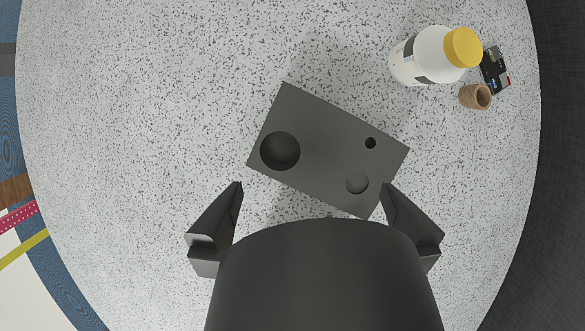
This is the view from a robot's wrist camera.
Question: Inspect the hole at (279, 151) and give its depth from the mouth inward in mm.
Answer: 25

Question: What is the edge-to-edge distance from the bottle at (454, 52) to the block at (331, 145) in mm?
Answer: 60

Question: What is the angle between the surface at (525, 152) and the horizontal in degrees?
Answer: 0

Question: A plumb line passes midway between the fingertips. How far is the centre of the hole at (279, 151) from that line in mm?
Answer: 28

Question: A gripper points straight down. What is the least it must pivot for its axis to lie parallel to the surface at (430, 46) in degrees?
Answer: 30

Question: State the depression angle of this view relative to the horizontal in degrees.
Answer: 74

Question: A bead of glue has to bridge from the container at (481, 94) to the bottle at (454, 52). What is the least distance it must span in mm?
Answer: 50

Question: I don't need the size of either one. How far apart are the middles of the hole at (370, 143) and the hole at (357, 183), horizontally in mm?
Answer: 40

